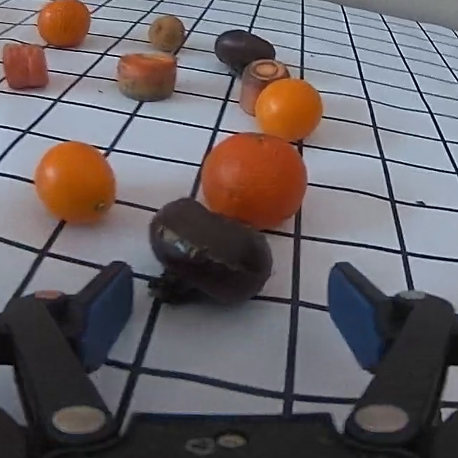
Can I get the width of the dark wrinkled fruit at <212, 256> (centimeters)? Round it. about 4cm
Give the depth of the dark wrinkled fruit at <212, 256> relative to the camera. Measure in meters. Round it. about 0.16m
